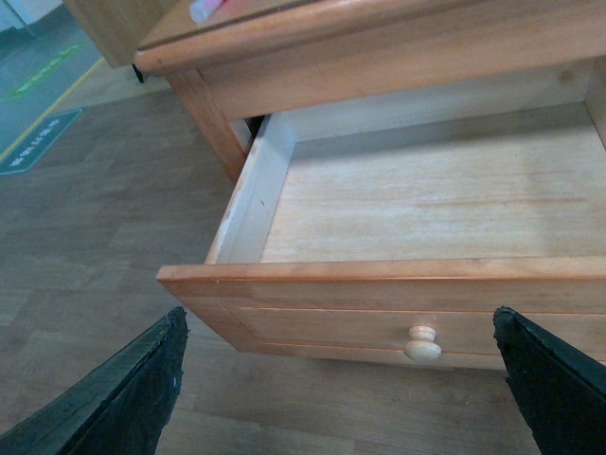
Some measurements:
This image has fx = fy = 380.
Depth to the spot at pixel column 522, row 329, please. -> approx. 89 millimeters
Between the spot at pixel column 186, row 274 and the spot at pixel column 253, row 214, how far is it? -> approx. 125 millimeters
How far away does the spot at pixel column 184, row 39 sit from the point where this was shot? -> approx. 322 millimeters
How far away from the viewer does the spot at pixel column 179, row 340 sit? -> approx. 94 millimeters
Estimate the camera's range to the spot at pixel column 186, row 274. -> approx. 274 millimeters
